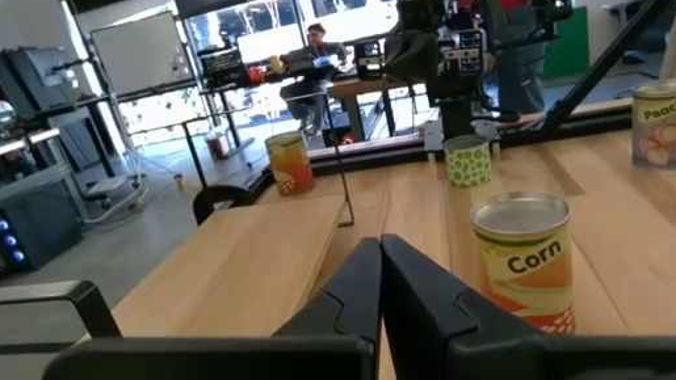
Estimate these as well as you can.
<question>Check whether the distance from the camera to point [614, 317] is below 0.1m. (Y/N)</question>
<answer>N.</answer>
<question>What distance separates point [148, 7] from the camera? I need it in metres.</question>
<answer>4.24</answer>
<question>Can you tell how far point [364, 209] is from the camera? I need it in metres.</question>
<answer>0.61</answer>
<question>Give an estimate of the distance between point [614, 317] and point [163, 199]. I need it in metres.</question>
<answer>3.68</answer>
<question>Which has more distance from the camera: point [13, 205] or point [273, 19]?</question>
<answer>point [273, 19]</answer>
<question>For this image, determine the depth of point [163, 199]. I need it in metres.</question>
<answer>3.59</answer>
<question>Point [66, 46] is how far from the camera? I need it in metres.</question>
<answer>4.20</answer>
